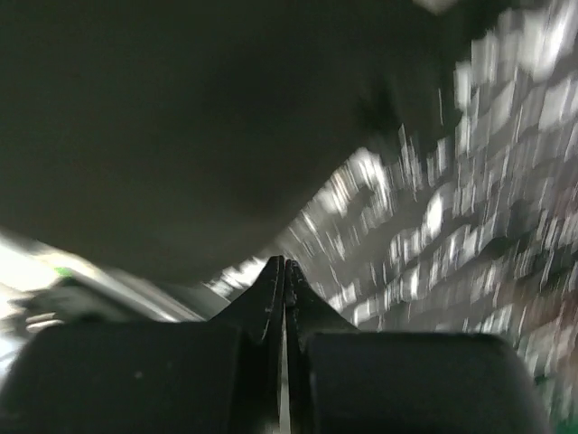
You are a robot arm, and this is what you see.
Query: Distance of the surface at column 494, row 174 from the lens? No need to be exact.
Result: The camera is 27 cm from the surface at column 494, row 174.
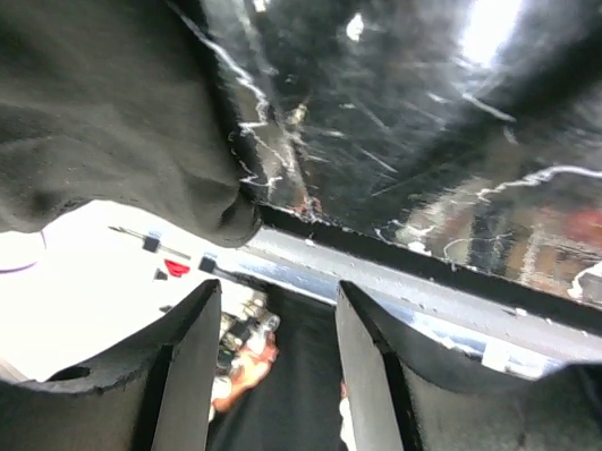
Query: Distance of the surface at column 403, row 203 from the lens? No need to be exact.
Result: The camera is 10 cm from the surface at column 403, row 203.
